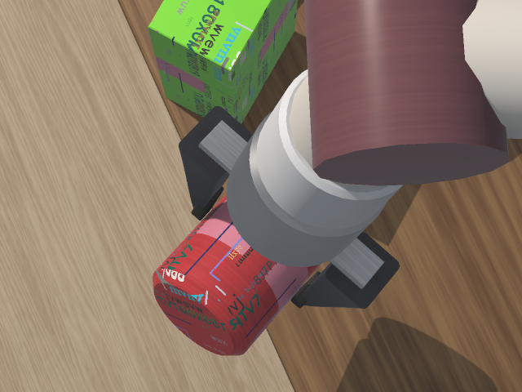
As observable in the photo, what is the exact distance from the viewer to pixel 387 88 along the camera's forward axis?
1.796ft

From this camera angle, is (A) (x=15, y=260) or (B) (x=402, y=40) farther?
(A) (x=15, y=260)

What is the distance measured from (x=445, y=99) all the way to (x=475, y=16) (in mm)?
40

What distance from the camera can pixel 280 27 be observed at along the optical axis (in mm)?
961

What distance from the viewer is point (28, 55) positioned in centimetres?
189.3

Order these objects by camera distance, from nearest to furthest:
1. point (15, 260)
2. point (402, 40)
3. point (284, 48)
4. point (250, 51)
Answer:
1. point (402, 40)
2. point (250, 51)
3. point (284, 48)
4. point (15, 260)

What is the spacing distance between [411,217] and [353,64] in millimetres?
472

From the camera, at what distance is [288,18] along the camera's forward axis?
3.203 feet

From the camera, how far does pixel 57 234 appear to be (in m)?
1.844

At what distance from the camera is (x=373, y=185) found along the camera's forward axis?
640 mm

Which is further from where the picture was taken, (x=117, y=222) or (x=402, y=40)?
(x=117, y=222)

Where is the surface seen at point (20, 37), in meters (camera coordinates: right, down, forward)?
(-0.340, -0.225, 1.898)

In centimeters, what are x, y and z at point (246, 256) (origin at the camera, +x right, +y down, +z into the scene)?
(-0.9, 3.6, 80.1)

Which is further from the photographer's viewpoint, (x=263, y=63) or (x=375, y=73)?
(x=263, y=63)

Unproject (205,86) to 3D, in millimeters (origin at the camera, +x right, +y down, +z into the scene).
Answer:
(-38, -76, 933)

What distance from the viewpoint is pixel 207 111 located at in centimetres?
100.3

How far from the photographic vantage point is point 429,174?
0.602m

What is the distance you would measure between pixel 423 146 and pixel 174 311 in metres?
0.319

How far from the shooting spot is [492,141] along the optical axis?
1.821 ft

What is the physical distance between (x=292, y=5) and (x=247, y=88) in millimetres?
68

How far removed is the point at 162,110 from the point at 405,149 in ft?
4.418

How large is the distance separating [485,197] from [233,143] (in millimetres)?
326

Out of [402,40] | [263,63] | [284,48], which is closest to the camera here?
[402,40]
